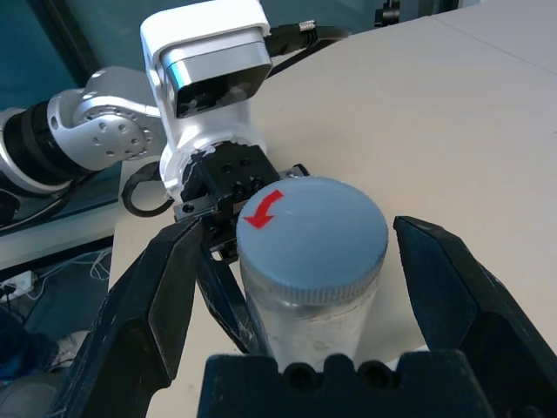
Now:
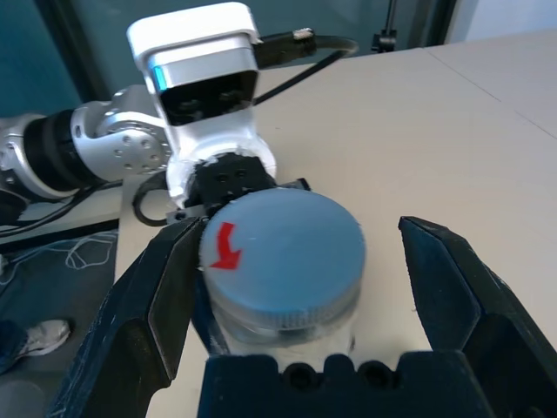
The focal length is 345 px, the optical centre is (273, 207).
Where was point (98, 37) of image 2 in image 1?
[103, 50]
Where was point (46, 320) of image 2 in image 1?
[76, 331]
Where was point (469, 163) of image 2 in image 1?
[487, 126]
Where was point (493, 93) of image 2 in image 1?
[510, 52]
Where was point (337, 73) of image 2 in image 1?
[338, 52]
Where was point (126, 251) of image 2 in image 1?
[123, 250]
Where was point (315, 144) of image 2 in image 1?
[317, 124]
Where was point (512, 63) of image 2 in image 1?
[530, 18]
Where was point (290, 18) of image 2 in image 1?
[290, 9]
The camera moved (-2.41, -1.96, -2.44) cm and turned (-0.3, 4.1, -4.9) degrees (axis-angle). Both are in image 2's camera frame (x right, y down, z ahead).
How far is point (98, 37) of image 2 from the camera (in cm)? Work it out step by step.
Same point in image 1: (103, 50)
Lens distortion: small
Without the rotation = (103, 50) rotated by (0.3, -4.1, 4.9) degrees = (86, 26)
Parallax in x = 86 - 98 = -12 px
Pixels from centre = 86 - 273 = -187 px
Depth = (focal length · move right - pixels from centre · move ahead) / parallax = (345 · (-2.41) - (-187) · (-2.44)) / (-12) = (-831.45 - 456.28) / (-12) = -1287.73 / (-12) = 107.3 cm
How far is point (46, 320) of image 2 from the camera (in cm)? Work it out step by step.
Same point in image 1: (76, 331)
Lens distortion: small
Without the rotation = (76, 331) rotated by (0.3, -4.1, 4.9) degrees = (32, 316)
Parallax in x = 32 - 46 = -14 px
Pixels from centre = 32 - 273 = -241 px
Depth = (focal length · move right - pixels from centre · move ahead) / parallax = (345 · (-2.41) - (-241) · (-2.44)) / (-14) = (-831.45 - 588.04) / (-14) = -1419.49 / (-14) = 101.4 cm
